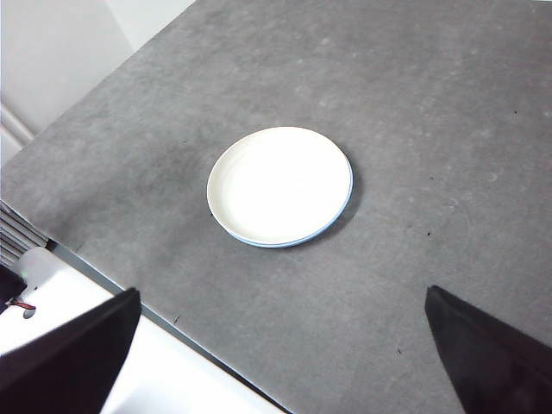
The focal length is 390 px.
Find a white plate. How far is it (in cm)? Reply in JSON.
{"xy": [280, 185], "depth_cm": 56.0}
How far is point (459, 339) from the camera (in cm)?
10.1
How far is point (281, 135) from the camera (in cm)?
60.1
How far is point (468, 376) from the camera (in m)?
0.099
